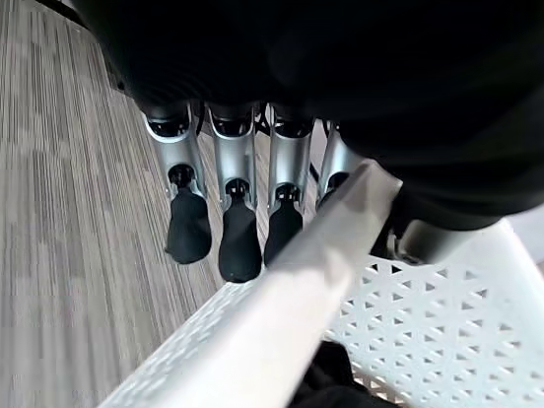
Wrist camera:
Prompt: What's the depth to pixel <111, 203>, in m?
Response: 0.720 m.

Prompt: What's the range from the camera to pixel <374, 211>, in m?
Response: 0.104 m.

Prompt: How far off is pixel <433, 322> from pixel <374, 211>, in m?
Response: 0.083 m.

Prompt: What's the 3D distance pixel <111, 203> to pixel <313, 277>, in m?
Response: 0.744 m.

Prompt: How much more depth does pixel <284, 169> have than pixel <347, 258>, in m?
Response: 0.036 m.

